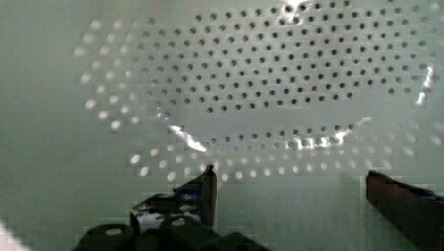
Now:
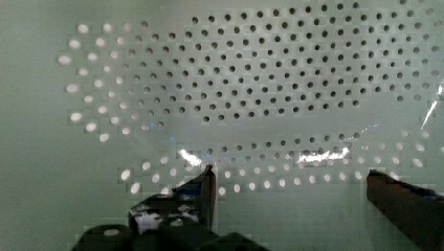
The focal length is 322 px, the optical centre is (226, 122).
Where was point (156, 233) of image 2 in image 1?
on the gripper
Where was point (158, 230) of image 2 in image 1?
on the gripper
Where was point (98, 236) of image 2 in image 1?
on the gripper
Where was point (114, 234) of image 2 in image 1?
on the gripper
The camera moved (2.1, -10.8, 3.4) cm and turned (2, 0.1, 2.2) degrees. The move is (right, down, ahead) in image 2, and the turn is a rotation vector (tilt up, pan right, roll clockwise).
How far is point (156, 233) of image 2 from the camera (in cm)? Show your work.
Same point in image 1: it moves with the camera, so can't triangulate
Estimated depth ≈ 10.4 cm
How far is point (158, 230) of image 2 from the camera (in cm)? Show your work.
Same point in image 1: it moves with the camera, so can't triangulate
Estimated depth ≈ 10.6 cm
